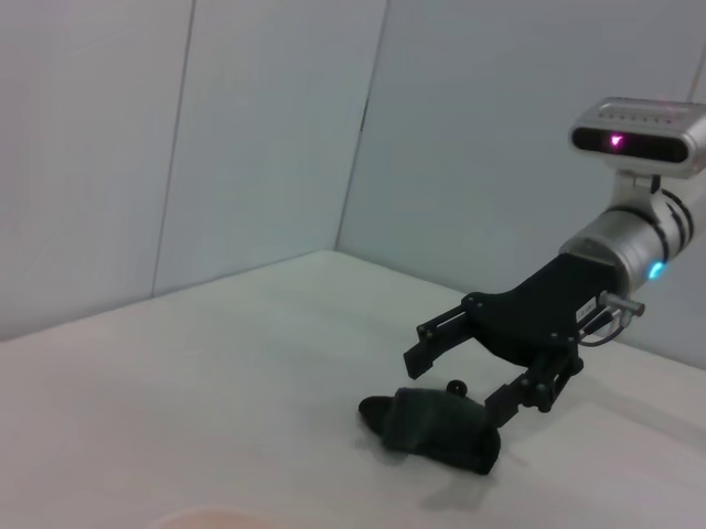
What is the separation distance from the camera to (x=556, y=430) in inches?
22.45

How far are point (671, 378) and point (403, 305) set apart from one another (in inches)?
12.33

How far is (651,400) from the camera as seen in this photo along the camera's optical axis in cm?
68.9

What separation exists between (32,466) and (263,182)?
44.7cm

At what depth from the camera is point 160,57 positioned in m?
0.562

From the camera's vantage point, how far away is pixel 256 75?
0.687 meters

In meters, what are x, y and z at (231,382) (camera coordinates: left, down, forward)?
(0.089, 0.090, 0.521)

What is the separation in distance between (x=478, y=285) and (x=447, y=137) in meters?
0.207

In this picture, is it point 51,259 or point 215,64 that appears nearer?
point 51,259

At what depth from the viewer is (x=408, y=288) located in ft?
2.901

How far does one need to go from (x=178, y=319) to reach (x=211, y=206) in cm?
13.5

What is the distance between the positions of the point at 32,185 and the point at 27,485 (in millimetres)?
230

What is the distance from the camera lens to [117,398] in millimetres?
464

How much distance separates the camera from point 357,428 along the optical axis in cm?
49.6

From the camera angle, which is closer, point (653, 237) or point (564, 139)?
point (653, 237)

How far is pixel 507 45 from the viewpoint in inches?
33.40

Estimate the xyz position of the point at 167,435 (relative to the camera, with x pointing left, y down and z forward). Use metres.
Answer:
(0.115, 0.108, 0.434)

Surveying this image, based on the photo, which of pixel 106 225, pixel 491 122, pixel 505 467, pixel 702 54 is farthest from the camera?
pixel 491 122

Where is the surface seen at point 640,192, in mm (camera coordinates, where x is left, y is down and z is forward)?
(-207, -53, 478)

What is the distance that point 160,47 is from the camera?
55.8cm

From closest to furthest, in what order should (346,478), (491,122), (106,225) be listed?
1. (346,478)
2. (106,225)
3. (491,122)

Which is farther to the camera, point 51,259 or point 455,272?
point 455,272

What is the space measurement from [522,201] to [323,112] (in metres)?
0.281
